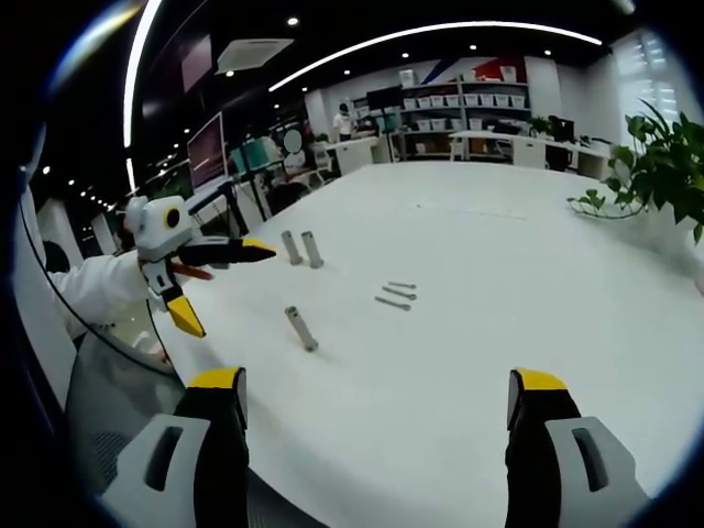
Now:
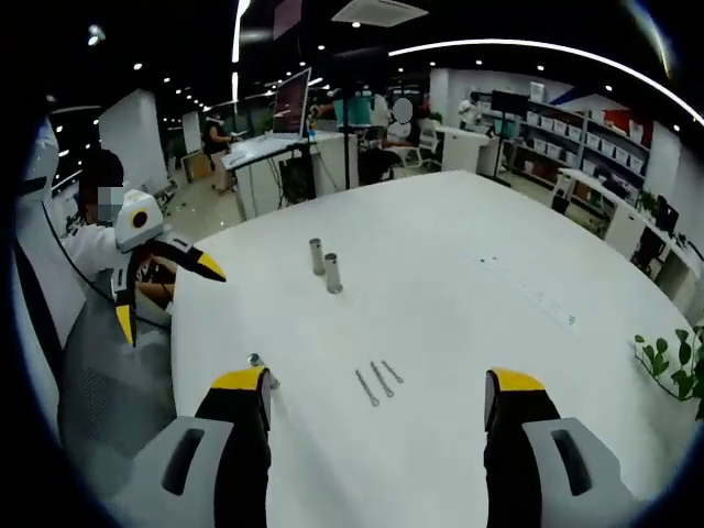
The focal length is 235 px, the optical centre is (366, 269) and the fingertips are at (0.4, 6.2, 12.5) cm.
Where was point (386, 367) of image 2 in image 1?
[396, 285]
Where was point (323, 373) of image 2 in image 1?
[350, 311]
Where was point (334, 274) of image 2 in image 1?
[314, 250]
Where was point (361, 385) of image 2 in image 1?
[384, 303]
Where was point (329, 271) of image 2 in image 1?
[309, 248]
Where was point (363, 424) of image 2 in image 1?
[399, 332]
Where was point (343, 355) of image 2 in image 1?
[356, 293]
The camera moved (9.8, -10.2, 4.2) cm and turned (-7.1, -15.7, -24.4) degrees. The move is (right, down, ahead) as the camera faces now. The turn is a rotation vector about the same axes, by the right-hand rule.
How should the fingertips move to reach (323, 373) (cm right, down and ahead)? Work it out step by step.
In image 1: (350, 311)
Lens distortion: too large to triangulate
Estimated depth: about 26.0 cm
Right of the camera: about -5.1 cm
Down from the camera: about 12.5 cm
From the fingertips = (right, down, depth) - fingertips = (-5.1, 12.5, 26.0) - (0.4, 6.2, 12.5) = (-5.5, 6.3, 13.5) cm
Would the fingertips close on that exact spot? no
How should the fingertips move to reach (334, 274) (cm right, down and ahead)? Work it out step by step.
In image 1: (314, 250)
Lens distortion: small
Corrected for the turn = (314, 250) rotated by (7.1, 15.7, 24.4) degrees = (396, 215)
Shift in x = 396 - 334 = 62 px
Pixels from centre = 396 - 366 = 30 px
Depth = (focal length * move right - pixels from centre * move ahead) / shift = (235 * 9.8 - 30 * 4.2) / 62 = (2303 - 126) / 62 = 2177 / 62 = 35.1 cm
Right of the camera = (x - centre x) * depth / focal length = (334 - 366) * 35.1 / 235 = -4.8 cm
Down from the camera = (y - centre y) * depth / focal length = (274 - 269) * 35.1 / 235 = 0.7 cm
From the fingertips = (right, down, depth) - fingertips = (-4.8, 0.7, 35.1) - (0.4, 6.2, 12.5) = (-5.2, -5.5, 22.6) cm
Would the fingertips close on that exact spot? no
